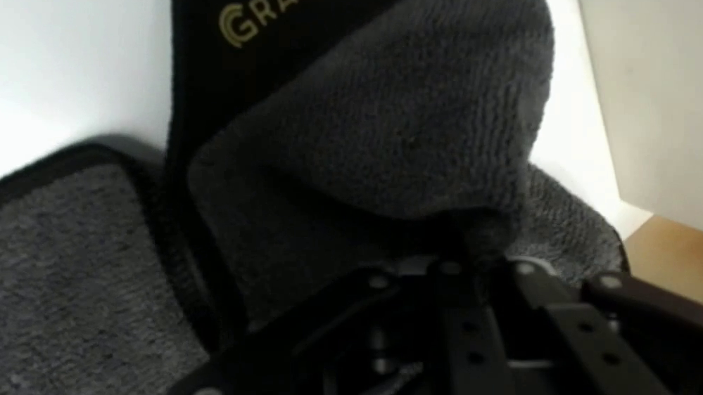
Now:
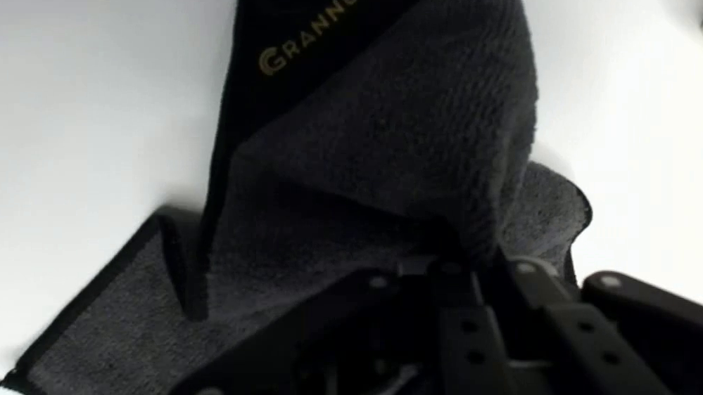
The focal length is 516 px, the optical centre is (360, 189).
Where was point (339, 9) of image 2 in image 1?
moved
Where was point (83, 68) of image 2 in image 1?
out of view
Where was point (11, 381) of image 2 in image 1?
out of view
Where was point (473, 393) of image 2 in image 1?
on the gripper
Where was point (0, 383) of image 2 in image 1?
out of view
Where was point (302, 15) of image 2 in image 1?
moved
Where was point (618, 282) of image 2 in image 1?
on the gripper
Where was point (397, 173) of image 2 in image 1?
moved
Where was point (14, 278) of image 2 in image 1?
out of view
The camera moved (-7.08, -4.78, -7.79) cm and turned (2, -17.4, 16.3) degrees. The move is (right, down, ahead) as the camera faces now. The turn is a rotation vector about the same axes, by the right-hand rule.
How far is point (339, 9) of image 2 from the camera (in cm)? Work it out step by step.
In image 1: it moved, so can't triangulate
Estimated depth ≈ 19.3 cm
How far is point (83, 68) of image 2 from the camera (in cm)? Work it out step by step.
In image 1: out of view, so can't triangulate
Estimated depth ≈ 19.9 cm
